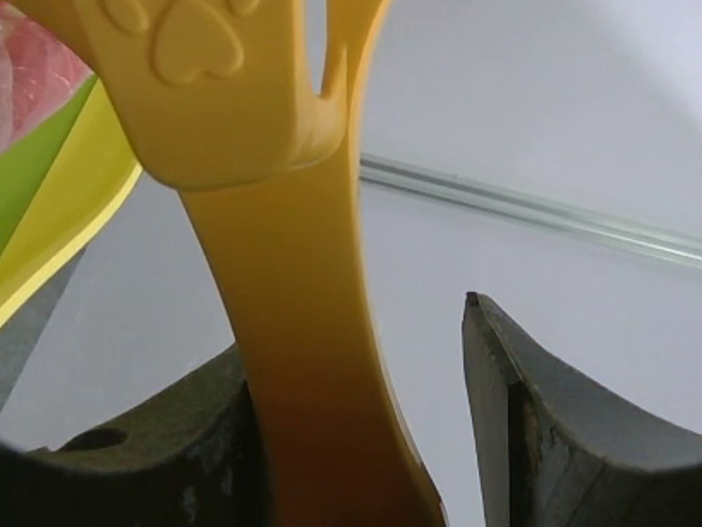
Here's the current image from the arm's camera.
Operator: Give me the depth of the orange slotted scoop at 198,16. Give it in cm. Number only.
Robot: 6.1
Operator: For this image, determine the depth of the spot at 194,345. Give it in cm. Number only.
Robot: 73.3
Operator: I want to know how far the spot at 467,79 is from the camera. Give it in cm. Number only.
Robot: 70.2
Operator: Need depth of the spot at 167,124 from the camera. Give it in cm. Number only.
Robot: 6.6
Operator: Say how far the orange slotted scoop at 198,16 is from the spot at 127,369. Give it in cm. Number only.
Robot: 69.9
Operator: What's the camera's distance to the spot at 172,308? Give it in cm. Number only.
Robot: 74.9
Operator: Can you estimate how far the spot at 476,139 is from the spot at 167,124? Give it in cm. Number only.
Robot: 74.8
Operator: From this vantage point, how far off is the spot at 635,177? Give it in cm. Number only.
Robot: 77.2
